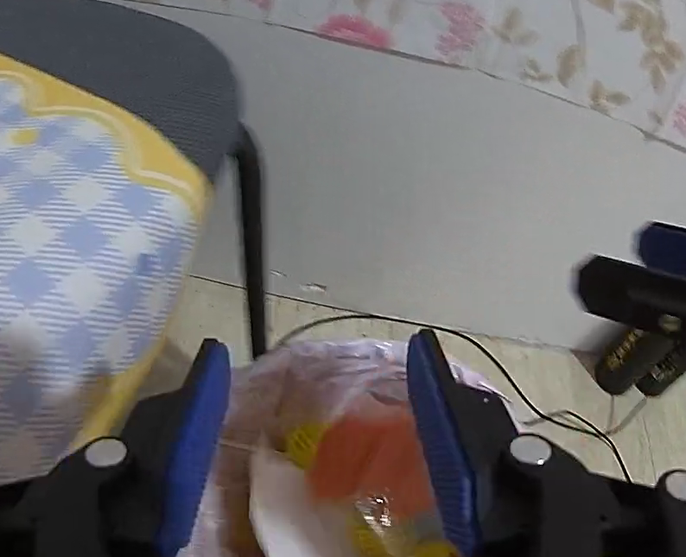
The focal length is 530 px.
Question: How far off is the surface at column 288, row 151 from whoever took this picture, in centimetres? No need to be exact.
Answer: 59 cm

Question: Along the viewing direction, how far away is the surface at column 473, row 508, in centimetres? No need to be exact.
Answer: 7 cm

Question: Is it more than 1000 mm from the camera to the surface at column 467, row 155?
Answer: no

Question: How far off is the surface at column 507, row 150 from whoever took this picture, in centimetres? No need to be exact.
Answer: 57 cm

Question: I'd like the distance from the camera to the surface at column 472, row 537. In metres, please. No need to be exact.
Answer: 0.07 m

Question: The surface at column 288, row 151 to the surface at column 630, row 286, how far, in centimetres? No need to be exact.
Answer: 50 cm

